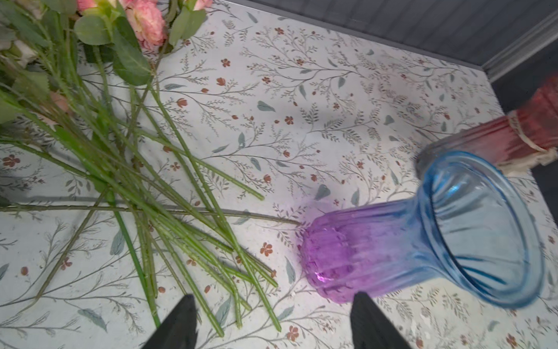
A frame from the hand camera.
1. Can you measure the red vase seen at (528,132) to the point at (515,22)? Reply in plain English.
About 19.1 inches apart.
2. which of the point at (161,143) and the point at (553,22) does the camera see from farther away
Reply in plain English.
Probably the point at (553,22).
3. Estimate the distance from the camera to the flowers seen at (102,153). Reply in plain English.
The camera is 11.8 inches from the flowers seen at (102,153).
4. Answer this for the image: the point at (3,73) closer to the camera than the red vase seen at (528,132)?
Yes
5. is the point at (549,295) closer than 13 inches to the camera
No
